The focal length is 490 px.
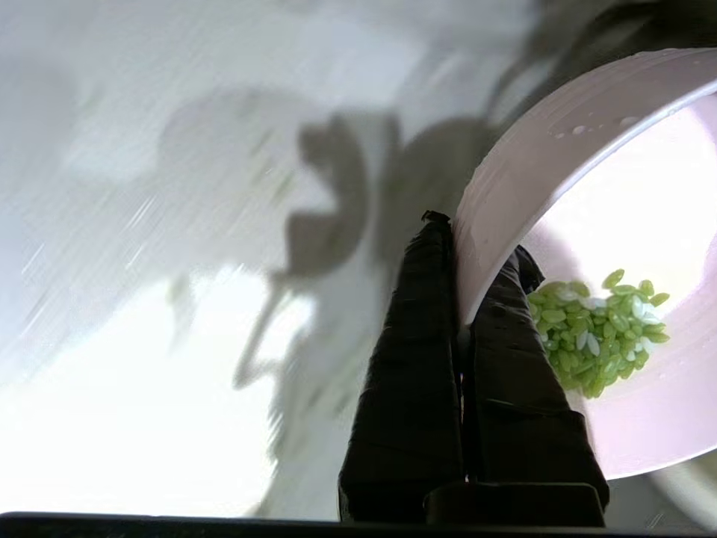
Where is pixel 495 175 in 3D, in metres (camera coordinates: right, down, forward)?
(0.034, -0.023, 0.118)

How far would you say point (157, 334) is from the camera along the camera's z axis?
0.360 meters

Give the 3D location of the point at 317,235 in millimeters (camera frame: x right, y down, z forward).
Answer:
(-31, -26, 390)

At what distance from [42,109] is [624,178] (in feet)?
1.269

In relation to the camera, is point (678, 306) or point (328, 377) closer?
point (678, 306)

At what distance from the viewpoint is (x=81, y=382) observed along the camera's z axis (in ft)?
1.138

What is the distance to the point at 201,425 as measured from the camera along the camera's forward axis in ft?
1.168

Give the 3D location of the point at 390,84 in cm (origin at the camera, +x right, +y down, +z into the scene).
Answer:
(2.8, -15.4, 41.1)

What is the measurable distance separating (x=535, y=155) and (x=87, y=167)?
0.354 m

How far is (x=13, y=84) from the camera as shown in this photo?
368 millimetres

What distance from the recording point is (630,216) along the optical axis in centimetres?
15.3

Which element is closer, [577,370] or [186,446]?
[577,370]

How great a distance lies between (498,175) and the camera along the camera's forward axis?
116mm

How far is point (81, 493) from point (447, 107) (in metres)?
0.394

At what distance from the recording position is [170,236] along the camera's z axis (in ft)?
1.220

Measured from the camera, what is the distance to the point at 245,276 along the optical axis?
0.376 metres

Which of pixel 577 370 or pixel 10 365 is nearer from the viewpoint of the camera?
pixel 577 370

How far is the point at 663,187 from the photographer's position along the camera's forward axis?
0.145 meters

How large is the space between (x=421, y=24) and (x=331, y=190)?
0.159 meters

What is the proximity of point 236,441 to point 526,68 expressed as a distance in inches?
15.35

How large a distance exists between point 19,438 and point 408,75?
385 millimetres
